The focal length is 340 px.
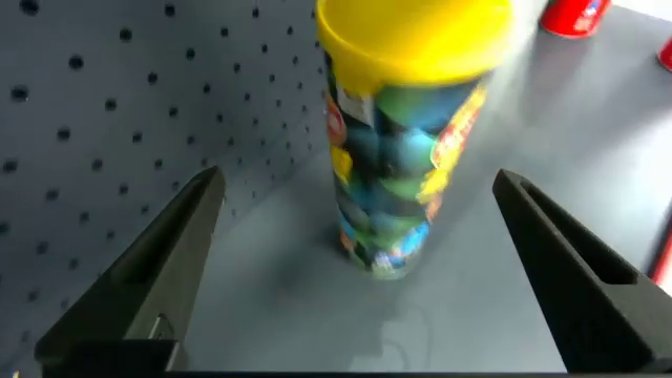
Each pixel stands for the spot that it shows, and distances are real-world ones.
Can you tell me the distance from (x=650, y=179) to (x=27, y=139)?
1.525 ft

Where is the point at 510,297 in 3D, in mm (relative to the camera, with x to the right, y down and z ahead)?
(134, 81, 268)

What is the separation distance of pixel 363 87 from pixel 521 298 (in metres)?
0.23

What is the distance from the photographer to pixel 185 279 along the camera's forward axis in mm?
93

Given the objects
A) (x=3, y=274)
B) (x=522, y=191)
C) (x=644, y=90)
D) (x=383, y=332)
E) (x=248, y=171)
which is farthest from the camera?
(x=644, y=90)

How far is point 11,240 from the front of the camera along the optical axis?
0.603 feet

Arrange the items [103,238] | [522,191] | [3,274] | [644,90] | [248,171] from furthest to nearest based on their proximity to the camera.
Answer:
[644,90], [248,171], [103,238], [3,274], [522,191]

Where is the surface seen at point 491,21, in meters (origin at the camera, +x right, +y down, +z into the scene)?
(0.054, -0.061, 0.121)

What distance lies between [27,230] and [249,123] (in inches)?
6.06

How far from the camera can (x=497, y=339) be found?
0.25 metres

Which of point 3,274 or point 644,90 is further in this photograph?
point 644,90

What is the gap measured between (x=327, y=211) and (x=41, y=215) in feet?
0.68

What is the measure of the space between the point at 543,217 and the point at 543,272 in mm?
16

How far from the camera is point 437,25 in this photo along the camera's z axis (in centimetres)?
11.9

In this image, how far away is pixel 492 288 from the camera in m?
0.27

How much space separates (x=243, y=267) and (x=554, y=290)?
0.25 m

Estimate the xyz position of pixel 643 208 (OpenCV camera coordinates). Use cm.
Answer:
(26.6, 1.3, 30.2)

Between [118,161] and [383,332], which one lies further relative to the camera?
[383,332]

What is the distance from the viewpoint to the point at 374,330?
0.26m

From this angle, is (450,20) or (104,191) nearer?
(450,20)

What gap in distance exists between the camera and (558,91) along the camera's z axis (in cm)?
39.3

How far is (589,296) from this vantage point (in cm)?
8.1

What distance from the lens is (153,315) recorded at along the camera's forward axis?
7.6 centimetres
